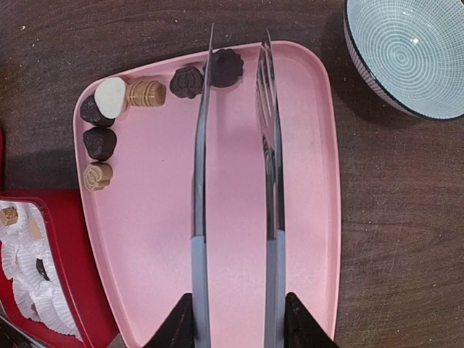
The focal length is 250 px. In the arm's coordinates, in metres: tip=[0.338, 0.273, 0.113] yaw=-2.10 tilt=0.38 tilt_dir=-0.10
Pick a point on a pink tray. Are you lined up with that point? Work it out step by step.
Pink tray: at (305, 238)
Where the gripper would land: (259, 233)
Offset right in the image ~ 0.037 m
Offset up in the image ~ -0.004 m
Image right, in the arm's axes = (cos(yaw), sin(yaw)) = (cos(-2.10), sin(-2.10)) = (-0.505, -0.863)
Image up, in the arm's axes = (-sin(yaw), cos(yaw)) = (0.863, -0.505)
Move = offset right * image right + offset up * image up = 0.037 * (-0.505, -0.863) + (-0.004) * (0.863, -0.505) = (-0.022, -0.030) m
Target = tip + move = (0.338, 0.273) + (-0.022, -0.030) = (0.316, 0.243) m
Length of the move = sqrt((-0.022)**2 + (-0.030)**2) = 0.037 m
Lined up (within 0.02 m)? 0.037 >= 0.02, so no
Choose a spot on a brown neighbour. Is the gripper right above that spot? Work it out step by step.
Brown neighbour: at (186, 80)
Where the gripper would land: (259, 233)
Offset right in the image ~ -0.050 m
Offset up in the image ~ 0.117 m
Image right, in the arm's axes = (cos(yaw), sin(yaw)) = (cos(-2.10), sin(-2.10)) = (-0.505, -0.863)
Image up, in the arm's axes = (-sin(yaw), cos(yaw)) = (0.863, -0.505)
Move = offset right * image right + offset up * image up = -0.050 * (-0.505, -0.863) + 0.117 * (0.863, -0.505) = (0.126, -0.016) m
Target = tip + move = (0.338, 0.273) + (0.126, -0.016) = (0.464, 0.257) m
Length of the move = sqrt(0.126**2 + (-0.016)**2) = 0.127 m
Lined up (within 0.02 m)? 0.127 >= 0.02, so no
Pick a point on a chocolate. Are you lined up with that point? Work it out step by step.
Chocolate: at (147, 92)
Where the gripper would land: (259, 233)
Offset right in the image ~ -0.081 m
Offset up in the image ~ 0.111 m
Image right, in the arm's axes = (cos(yaw), sin(yaw)) = (cos(-2.10), sin(-2.10)) = (-0.505, -0.863)
Image up, in the arm's axes = (-sin(yaw), cos(yaw)) = (0.863, -0.505)
Move = offset right * image right + offset up * image up = -0.081 * (-0.505, -0.863) + 0.111 * (0.863, -0.505) = (0.137, 0.014) m
Target = tip + move = (0.338, 0.273) + (0.137, 0.014) = (0.475, 0.287) m
Length of the move = sqrt(0.137**2 + 0.014**2) = 0.138 m
Lined up (within 0.02 m)? 0.138 >= 0.02, so no
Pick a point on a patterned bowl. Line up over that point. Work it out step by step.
Patterned bowl: at (413, 50)
Where the gripper would land: (259, 233)
Offset right in the image ~ 0.129 m
Offset up in the image ~ 0.145 m
Image right, in the arm's axes = (cos(yaw), sin(yaw)) = (cos(-2.10), sin(-2.10)) = (-0.505, -0.863)
Image up, in the arm's axes = (-sin(yaw), cos(yaw)) = (0.863, -0.505)
Move = offset right * image right + offset up * image up = 0.129 * (-0.505, -0.863) + 0.145 * (0.863, -0.505) = (0.060, -0.185) m
Target = tip + move = (0.338, 0.273) + (0.060, -0.185) = (0.398, 0.088) m
Length of the move = sqrt(0.060**2 + (-0.185)**2) = 0.194 m
Lined up already (within 0.02 m)? 0.194 >= 0.02, so no
